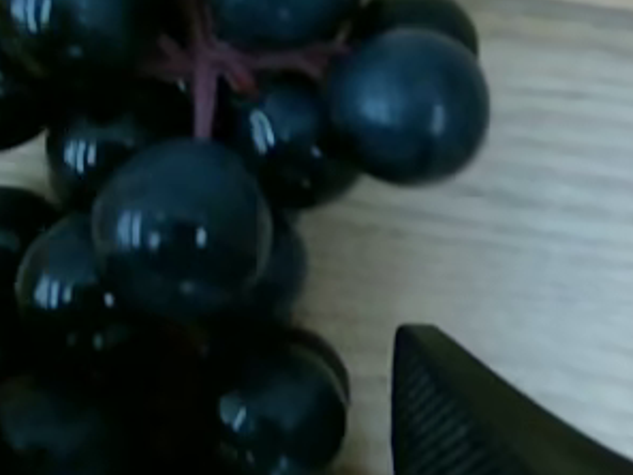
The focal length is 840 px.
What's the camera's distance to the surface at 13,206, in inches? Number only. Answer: 5.3
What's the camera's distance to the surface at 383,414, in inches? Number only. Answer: 6.4
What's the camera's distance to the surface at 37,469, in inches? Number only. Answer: 4.2
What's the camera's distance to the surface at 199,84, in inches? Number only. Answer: 4.4
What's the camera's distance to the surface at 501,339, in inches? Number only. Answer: 6.4
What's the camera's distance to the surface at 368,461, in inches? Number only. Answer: 6.4
